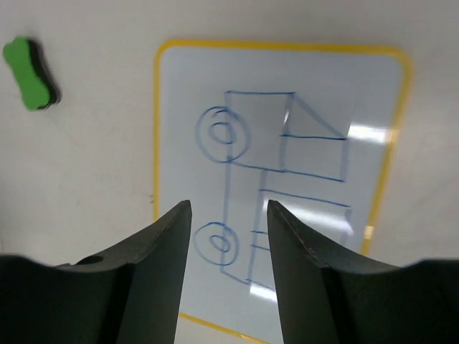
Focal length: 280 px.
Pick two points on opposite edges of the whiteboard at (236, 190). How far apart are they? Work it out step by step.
Real size ≈ 21.4 cm
Edge pixels: (154, 187), (379, 197)
Apparent size = √((379 - 154)² + (197 - 187)²) = 225 px
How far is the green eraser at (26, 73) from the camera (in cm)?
29.7
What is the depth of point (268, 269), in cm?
27.7
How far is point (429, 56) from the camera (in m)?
0.198
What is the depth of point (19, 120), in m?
0.342
